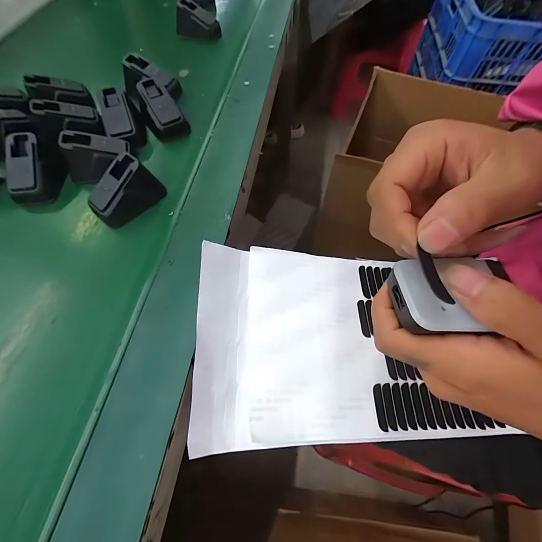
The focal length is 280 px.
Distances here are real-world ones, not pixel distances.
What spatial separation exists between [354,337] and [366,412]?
6.4cm

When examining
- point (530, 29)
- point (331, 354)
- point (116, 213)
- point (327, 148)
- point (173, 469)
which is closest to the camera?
point (173, 469)

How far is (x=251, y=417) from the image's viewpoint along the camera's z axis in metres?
0.205

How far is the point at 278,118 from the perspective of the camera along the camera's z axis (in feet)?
4.153

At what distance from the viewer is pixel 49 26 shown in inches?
20.57

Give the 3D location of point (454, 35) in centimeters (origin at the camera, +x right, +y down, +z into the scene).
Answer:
(43.9, -56.1, 65.4)

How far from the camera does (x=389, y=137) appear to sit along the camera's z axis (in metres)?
0.818

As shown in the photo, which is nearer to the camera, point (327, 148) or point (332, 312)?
point (332, 312)

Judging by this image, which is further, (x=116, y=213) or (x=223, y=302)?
(x=116, y=213)

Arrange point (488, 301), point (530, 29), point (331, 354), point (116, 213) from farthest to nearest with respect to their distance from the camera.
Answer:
point (530, 29) > point (116, 213) > point (331, 354) > point (488, 301)

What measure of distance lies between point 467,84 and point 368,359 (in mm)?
776

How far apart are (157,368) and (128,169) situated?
18.6 centimetres

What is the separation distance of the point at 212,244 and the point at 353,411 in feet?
0.621

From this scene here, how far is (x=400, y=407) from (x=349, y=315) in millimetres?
89

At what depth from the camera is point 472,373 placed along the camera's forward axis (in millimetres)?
134

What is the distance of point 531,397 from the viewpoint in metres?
0.128

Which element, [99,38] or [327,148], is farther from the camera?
[327,148]

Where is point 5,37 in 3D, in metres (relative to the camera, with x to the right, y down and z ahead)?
(-0.449, -0.396, 0.472)

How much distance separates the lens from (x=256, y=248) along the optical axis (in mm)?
272

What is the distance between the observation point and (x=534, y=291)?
271mm

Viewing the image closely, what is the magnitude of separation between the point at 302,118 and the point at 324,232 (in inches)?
38.07

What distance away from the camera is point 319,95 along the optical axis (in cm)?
134.4

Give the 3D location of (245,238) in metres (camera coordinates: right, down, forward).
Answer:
(-0.103, -0.131, 1.118)
